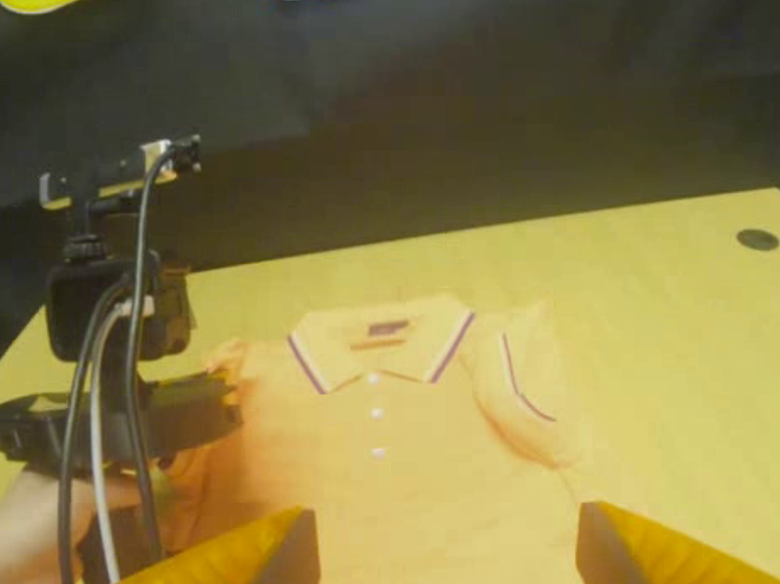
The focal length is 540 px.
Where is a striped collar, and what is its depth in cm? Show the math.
Pixel: (335, 354)
Edge pixels: (295, 357), (464, 334)
Span in pixels = sqrt((464 - 295)^2 + (357 - 334)^2) = 171 px
Real span: about 15.6 cm
Depth = focal length * real span / span in pixels = 540 * 15.6 / 171 = 49.3 cm
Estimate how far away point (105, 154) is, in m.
0.548
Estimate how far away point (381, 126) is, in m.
0.576
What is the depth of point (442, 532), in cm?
31.2
